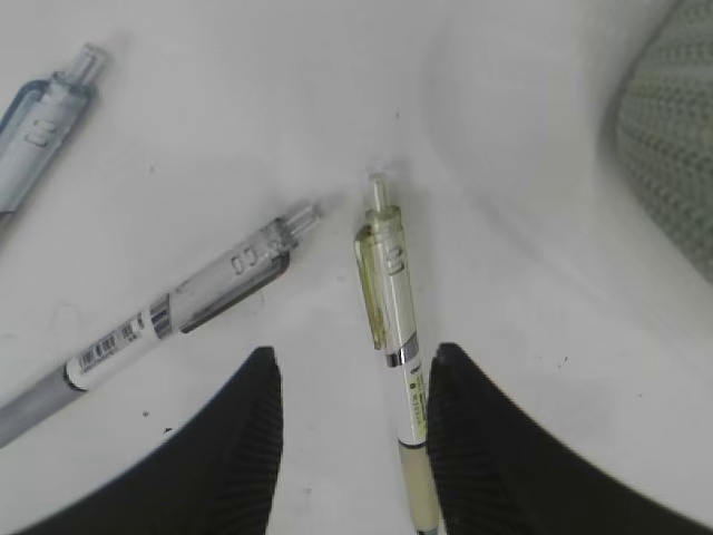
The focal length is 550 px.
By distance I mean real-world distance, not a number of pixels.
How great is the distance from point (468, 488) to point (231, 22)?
131 millimetres

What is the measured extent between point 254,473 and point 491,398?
0.04 m

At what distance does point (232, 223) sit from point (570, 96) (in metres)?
0.11

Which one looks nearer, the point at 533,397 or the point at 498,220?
the point at 498,220

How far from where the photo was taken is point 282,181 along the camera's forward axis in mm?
168

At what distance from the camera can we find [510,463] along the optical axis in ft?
0.24

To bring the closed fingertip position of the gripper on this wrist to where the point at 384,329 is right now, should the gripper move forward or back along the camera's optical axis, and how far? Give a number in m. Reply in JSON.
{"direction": "forward", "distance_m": 0.058}

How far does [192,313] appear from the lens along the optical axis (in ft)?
0.56

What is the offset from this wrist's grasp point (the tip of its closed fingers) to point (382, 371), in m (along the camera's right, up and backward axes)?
(0.010, -0.018, -0.071)

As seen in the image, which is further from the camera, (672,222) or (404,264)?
(404,264)

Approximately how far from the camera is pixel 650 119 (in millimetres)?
135

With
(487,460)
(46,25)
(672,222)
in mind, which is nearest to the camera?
(487,460)

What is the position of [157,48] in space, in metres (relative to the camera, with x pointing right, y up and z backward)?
(-0.056, 0.056, -0.154)

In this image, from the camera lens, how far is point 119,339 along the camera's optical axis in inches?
6.79

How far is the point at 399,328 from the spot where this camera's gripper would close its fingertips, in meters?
0.06

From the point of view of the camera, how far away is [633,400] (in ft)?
0.66

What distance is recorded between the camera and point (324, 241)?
0.18 m

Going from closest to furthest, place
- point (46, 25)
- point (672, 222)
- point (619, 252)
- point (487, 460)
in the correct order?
point (487, 460) < point (672, 222) < point (46, 25) < point (619, 252)

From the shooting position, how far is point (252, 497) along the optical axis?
0.294 feet

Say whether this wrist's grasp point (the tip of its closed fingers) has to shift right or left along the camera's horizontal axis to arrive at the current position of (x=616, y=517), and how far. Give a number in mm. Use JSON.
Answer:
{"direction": "right", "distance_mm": 30}

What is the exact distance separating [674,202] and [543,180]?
0.172ft

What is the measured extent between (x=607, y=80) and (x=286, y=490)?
7.03 inches

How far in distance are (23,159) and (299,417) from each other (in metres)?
0.12

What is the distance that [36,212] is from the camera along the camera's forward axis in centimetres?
16.7

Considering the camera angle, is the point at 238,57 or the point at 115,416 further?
the point at 115,416

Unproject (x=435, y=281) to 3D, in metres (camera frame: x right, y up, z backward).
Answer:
(0.026, -0.011, -0.183)

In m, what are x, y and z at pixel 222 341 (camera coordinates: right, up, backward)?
(-0.046, -0.032, -0.185)
